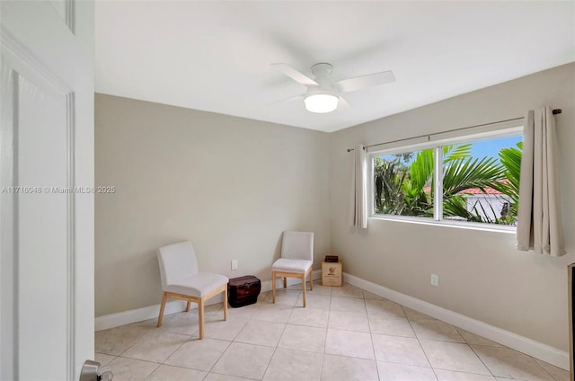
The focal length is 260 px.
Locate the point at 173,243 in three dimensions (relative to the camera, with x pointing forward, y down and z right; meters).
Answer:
(2.86, 0.60, -1.27)

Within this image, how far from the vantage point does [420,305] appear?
9.60ft

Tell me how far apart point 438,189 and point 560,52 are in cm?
150

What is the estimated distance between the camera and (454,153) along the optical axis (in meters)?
2.85

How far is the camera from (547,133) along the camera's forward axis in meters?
2.00

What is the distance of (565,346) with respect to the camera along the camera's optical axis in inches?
78.2

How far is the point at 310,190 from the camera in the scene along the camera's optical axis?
4023 mm

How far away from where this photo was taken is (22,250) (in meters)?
0.40

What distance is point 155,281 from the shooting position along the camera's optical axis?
2.81 metres

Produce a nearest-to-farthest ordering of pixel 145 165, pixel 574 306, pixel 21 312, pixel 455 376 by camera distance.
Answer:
1. pixel 21 312
2. pixel 574 306
3. pixel 455 376
4. pixel 145 165

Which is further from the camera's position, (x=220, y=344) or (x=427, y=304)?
(x=427, y=304)

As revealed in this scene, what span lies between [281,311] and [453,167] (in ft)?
8.28

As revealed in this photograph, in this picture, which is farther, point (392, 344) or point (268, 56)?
point (392, 344)

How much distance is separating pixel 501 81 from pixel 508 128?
426 mm

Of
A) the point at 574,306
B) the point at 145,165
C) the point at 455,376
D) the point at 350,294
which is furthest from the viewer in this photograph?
the point at 350,294

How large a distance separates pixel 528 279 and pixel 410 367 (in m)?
1.27

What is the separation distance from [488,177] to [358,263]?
6.29ft

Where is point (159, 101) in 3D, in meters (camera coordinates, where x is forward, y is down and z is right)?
(2.80, -0.97, -1.40)

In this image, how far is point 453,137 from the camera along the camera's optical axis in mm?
2664

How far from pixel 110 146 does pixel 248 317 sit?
228 centimetres

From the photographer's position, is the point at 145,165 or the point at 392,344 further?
the point at 145,165

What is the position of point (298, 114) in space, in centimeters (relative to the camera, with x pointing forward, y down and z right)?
(327, -97, 14)

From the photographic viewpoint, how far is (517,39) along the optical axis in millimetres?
1665
